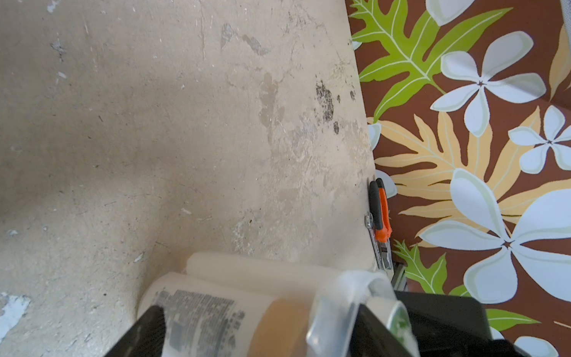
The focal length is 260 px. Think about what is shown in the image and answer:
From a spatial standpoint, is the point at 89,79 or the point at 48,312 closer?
the point at 48,312

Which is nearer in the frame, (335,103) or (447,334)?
(447,334)

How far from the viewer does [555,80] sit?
1.391 ft

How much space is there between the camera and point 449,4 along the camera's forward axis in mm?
464

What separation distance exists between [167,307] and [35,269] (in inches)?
2.74

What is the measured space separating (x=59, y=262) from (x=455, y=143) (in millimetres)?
595

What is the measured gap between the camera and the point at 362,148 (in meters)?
0.491

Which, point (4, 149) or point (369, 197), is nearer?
point (4, 149)

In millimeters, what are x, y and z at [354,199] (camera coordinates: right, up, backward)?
(113, -33, -448)

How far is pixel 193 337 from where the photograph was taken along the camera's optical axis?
0.396 feet

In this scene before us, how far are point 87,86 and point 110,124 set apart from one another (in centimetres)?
2.3

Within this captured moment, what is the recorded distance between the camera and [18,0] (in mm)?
120

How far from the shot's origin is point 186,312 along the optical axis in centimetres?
13.1

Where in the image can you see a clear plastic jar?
(331, 325)

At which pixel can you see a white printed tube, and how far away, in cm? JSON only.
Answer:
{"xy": [204, 325], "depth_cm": 12.1}

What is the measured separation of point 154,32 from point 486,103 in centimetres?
52.8

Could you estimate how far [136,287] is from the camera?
6.30 inches

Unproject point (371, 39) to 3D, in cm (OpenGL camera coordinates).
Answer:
(17.2, 26.7, -54.6)

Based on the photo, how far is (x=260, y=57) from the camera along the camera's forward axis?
0.277 meters
